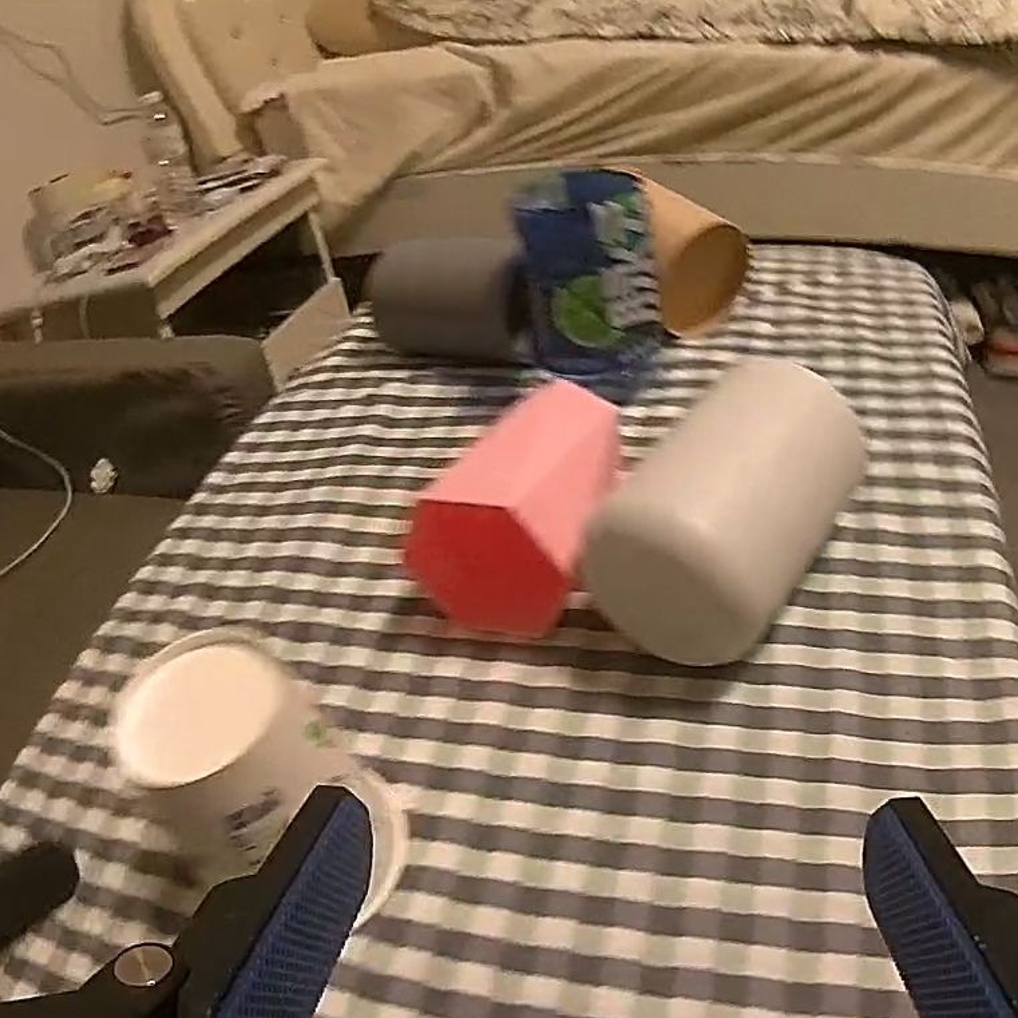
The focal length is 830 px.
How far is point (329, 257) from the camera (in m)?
1.381
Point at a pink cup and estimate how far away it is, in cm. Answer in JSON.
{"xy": [498, 527], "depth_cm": 27.0}
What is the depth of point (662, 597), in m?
0.260
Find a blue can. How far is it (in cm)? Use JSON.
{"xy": [579, 220], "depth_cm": 34.3}
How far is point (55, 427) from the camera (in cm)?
78.0
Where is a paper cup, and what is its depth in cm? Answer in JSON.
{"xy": [222, 739], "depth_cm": 18.4}
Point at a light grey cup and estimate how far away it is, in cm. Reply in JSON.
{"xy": [721, 522], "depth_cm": 24.6}
